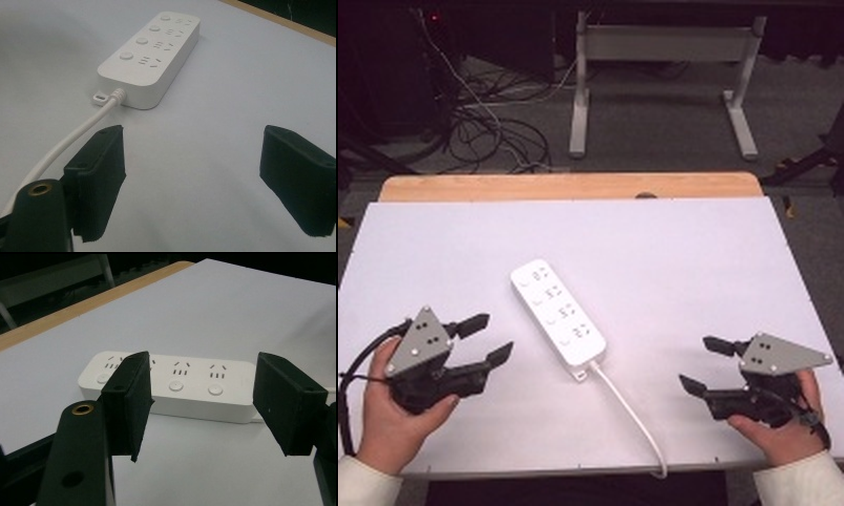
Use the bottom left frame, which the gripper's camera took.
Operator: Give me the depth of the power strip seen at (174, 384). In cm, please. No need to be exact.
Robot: 25
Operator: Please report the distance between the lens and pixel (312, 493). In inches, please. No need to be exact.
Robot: 7
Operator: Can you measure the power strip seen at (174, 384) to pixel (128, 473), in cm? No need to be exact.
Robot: 10
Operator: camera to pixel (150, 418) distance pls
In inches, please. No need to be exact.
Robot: 10
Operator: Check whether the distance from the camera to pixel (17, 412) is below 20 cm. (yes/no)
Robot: no
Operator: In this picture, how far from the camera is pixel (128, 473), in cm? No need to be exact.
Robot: 21
